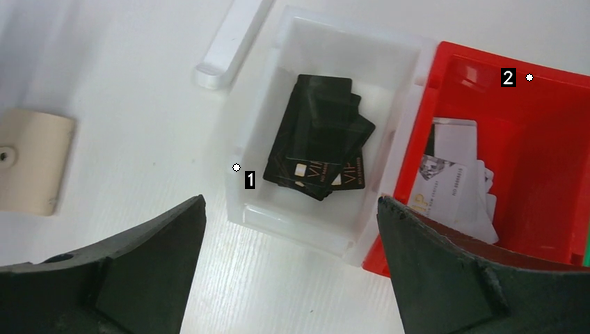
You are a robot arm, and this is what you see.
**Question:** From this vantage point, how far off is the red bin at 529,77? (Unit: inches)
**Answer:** 8in

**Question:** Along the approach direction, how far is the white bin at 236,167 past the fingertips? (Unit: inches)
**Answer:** 2in

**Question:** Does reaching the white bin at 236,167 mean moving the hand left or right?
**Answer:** left

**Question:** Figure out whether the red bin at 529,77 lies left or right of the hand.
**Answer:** right

